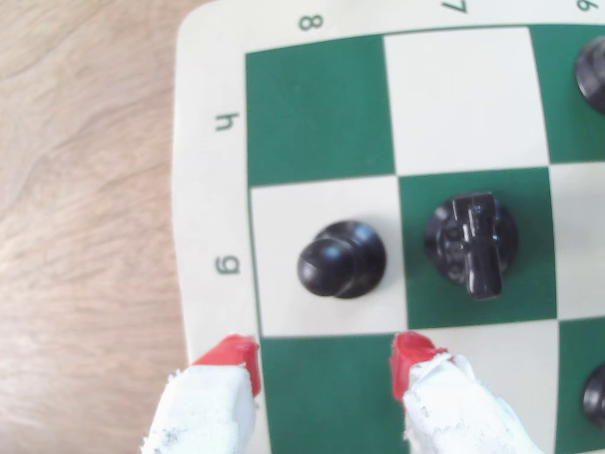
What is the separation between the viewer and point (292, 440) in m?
0.138

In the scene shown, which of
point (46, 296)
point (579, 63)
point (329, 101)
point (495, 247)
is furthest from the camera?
point (46, 296)

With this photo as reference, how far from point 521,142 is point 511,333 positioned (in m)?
0.046

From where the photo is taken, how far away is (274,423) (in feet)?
0.457

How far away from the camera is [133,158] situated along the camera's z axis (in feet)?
0.499

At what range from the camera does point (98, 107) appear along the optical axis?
0.156m

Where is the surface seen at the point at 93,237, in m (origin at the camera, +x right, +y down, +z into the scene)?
(-0.063, 0.003, 0.156)

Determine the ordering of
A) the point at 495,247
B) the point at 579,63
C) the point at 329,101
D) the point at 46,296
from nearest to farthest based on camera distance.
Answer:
1. the point at 495,247
2. the point at 579,63
3. the point at 329,101
4. the point at 46,296

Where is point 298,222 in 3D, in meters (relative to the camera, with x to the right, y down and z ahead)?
(-0.001, -0.001, 0.138)

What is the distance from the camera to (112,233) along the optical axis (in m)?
0.154

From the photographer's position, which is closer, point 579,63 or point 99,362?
point 579,63

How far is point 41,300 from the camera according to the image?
162 mm

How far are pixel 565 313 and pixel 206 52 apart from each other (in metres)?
0.117

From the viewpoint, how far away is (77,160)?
6.23 inches

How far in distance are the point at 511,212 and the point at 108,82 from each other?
4.78 inches

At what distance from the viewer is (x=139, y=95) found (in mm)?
152

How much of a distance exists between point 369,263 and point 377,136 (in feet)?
0.105

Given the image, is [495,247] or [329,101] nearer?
[495,247]

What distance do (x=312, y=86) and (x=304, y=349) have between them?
67 millimetres

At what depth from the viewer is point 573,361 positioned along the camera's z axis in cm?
11.9

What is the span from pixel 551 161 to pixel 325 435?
0.089 metres

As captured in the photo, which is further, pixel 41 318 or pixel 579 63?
pixel 41 318

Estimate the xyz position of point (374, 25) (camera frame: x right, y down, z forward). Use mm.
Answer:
(18, -52, 134)
